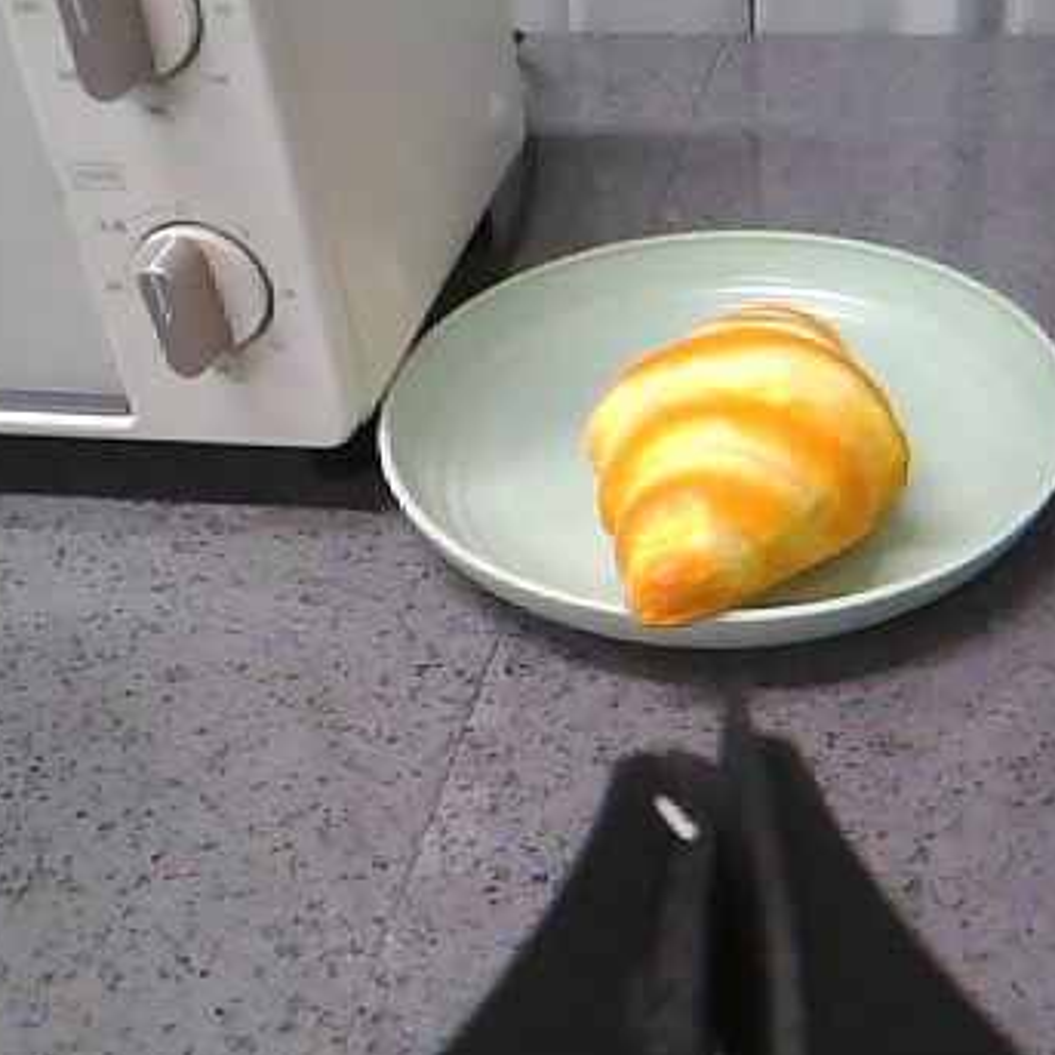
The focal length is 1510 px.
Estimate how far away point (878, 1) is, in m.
0.722
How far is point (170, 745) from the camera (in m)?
0.364
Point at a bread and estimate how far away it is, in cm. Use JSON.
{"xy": [748, 453], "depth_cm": 35.5}
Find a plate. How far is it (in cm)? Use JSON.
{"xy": [490, 401], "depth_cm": 46.0}
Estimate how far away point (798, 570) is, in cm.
36.3
